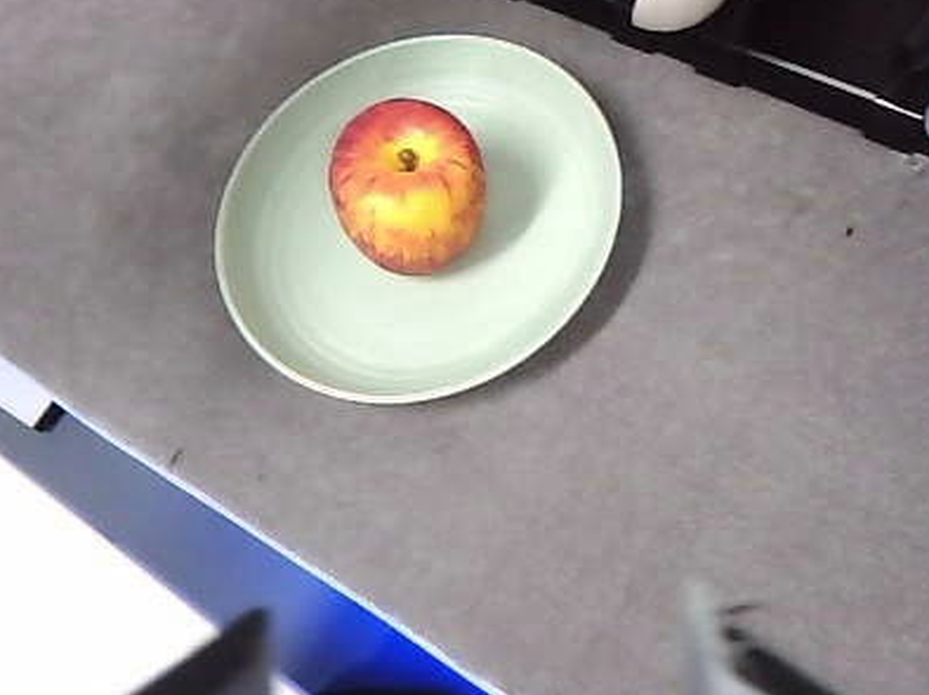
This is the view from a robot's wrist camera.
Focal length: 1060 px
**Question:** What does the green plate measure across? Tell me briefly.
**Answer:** The green plate has a width of 0.198 m.

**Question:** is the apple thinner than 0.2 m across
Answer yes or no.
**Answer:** Yes

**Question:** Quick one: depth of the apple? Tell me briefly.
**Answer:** Along the camera's viewing axis, the apple is 0.463 m out.

